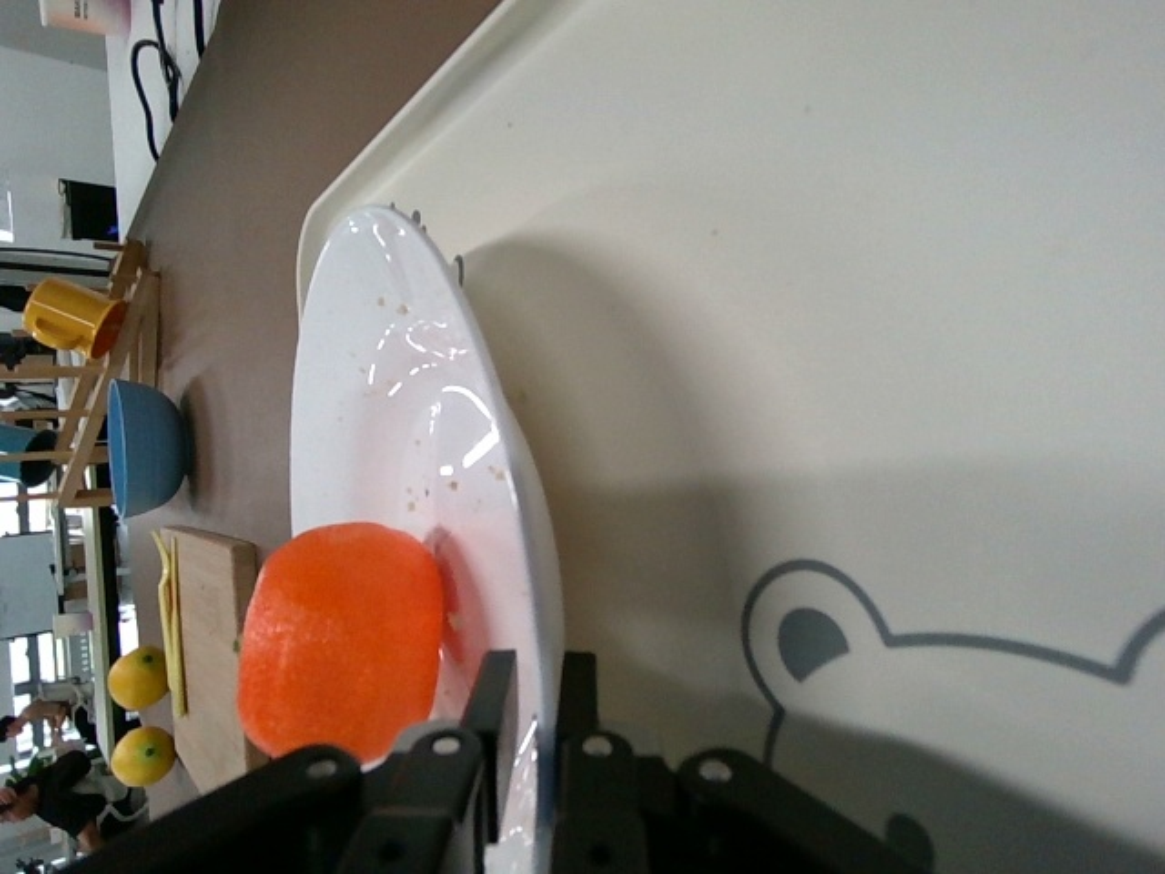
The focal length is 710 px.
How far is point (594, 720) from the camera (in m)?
0.13
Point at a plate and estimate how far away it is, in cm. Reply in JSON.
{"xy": [406, 437], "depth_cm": 23.8}
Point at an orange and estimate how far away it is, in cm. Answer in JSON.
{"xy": [346, 614], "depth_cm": 18.5}
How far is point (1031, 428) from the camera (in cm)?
10.9
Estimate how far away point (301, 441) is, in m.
0.27
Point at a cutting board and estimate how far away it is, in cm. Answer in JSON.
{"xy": [215, 565], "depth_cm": 52.8}
